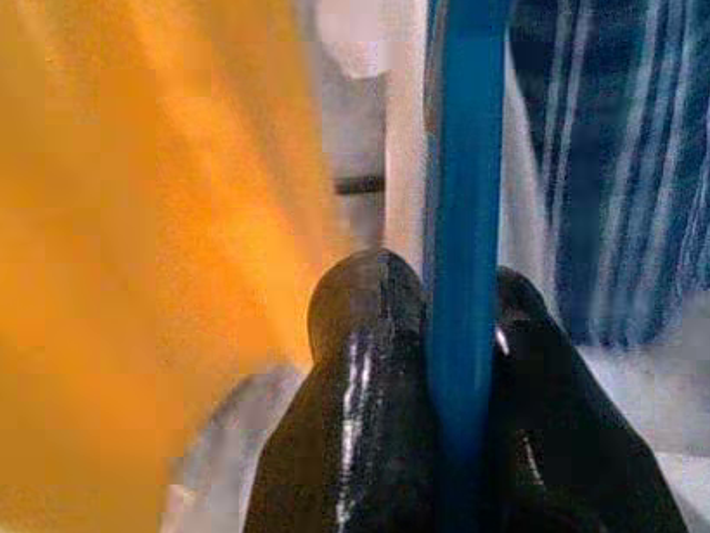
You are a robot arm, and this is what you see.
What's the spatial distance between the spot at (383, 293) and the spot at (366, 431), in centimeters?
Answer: 2.0 cm
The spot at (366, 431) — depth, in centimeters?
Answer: 6.0 cm
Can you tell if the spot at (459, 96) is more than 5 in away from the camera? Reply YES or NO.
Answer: NO
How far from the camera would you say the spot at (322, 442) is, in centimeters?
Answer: 6.0 cm
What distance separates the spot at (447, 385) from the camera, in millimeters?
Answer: 67 mm
